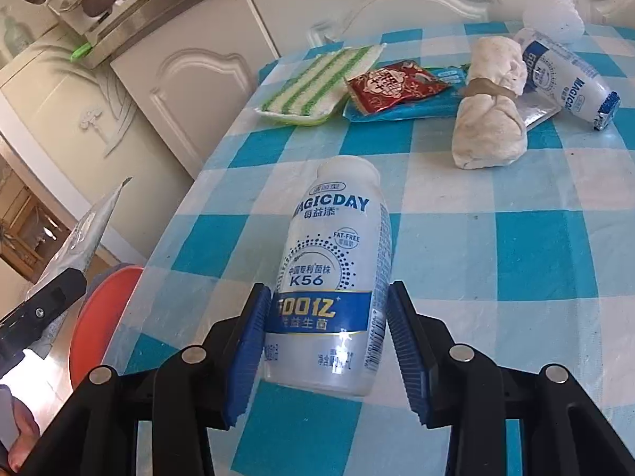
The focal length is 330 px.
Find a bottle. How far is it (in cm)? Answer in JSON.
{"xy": [326, 321], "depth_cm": 9.5}
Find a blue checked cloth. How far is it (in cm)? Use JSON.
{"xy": [607, 254], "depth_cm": 13.0}
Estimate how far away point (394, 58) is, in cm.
34.5
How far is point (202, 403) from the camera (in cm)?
6.1
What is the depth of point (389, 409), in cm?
12.6
